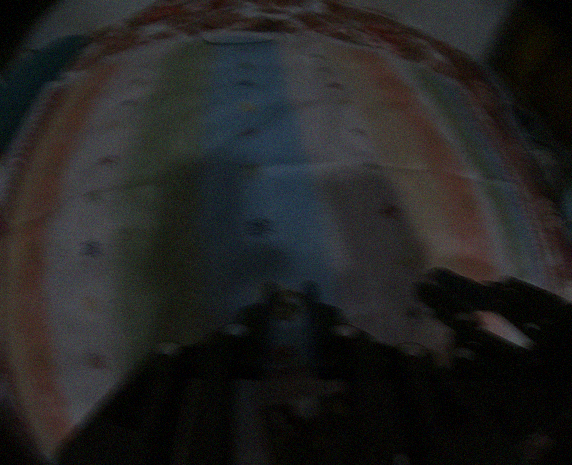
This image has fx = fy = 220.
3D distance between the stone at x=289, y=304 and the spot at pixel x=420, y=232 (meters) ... 0.20
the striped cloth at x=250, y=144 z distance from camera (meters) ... 0.23
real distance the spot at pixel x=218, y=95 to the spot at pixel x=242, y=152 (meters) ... 0.12
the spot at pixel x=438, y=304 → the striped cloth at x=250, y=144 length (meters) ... 0.23
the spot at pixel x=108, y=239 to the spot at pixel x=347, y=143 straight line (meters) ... 0.29
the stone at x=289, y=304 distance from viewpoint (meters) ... 0.12
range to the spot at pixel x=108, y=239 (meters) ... 0.17
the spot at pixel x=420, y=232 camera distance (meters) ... 0.23
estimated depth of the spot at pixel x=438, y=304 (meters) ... 0.12
